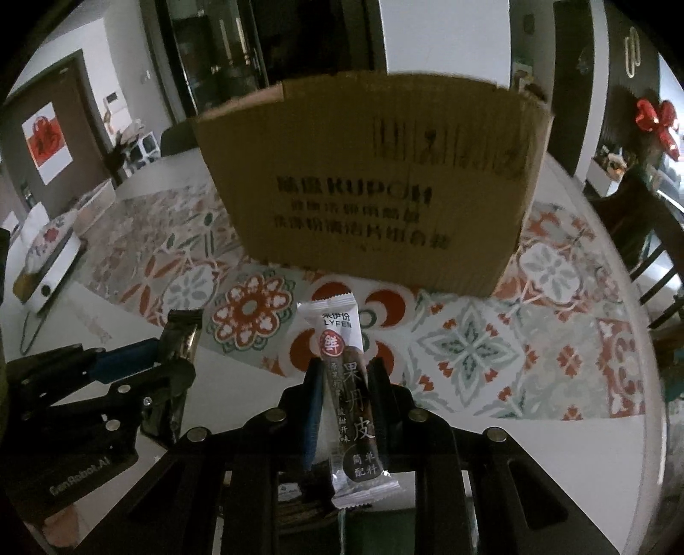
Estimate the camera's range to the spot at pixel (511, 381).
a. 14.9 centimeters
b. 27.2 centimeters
a.

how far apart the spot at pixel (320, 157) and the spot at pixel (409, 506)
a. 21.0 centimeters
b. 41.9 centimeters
a.

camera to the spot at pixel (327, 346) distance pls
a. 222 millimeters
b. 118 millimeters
b.

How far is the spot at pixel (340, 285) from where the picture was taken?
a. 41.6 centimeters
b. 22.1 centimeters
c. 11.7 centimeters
b.

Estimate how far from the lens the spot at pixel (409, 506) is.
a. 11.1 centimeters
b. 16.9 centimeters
a.

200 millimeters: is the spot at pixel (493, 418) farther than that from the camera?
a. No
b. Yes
a.

